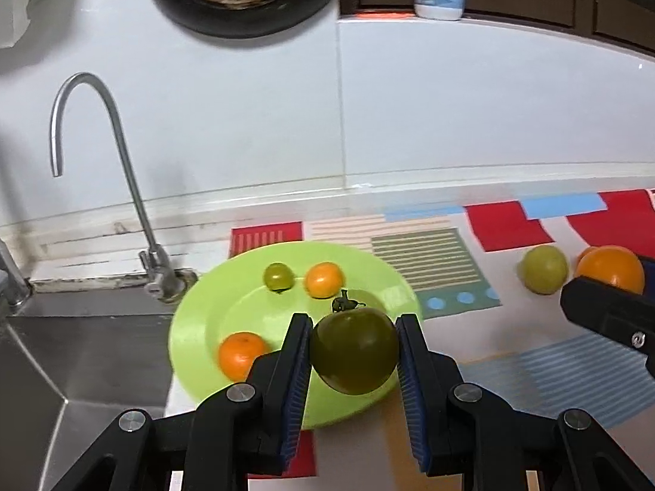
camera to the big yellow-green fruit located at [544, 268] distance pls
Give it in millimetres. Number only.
323
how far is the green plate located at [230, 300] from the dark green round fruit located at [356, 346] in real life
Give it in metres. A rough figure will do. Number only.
0.27
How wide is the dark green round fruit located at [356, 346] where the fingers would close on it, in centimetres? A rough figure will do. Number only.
3
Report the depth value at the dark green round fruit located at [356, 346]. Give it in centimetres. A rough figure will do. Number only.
10
